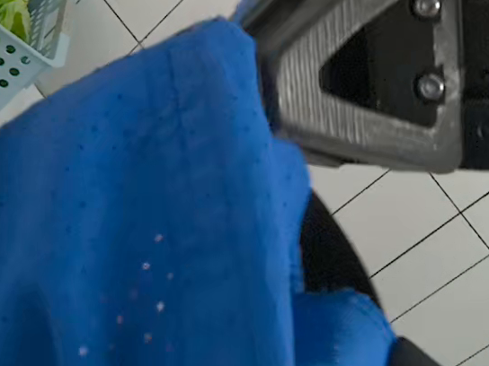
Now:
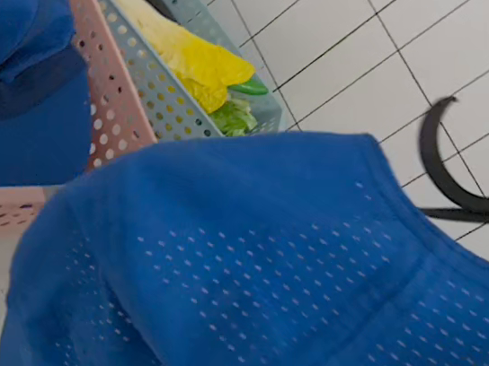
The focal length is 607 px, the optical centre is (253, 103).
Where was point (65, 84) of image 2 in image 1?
out of view
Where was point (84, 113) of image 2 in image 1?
out of view
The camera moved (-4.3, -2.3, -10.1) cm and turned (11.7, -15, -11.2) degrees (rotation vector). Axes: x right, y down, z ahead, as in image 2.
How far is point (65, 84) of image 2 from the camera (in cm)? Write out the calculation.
Match in image 1: out of view, so can't triangulate
Depth: about 51.5 cm
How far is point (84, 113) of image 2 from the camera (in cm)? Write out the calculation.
Match in image 1: out of view, so can't triangulate
Depth: about 51.0 cm
